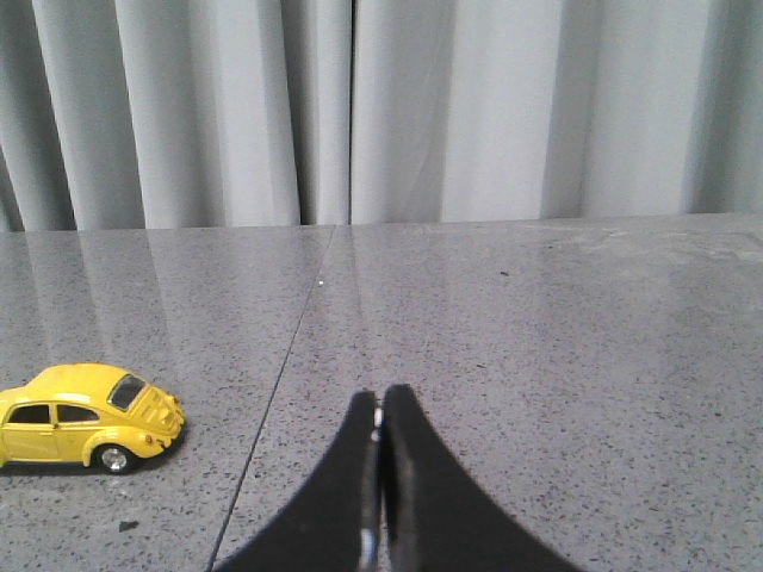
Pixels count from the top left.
In image terms, is the yellow beetle at pixel (88, 414) left of the end effector? Yes.
i need the depth for the yellow beetle at pixel (88, 414)
Round it. 27cm.
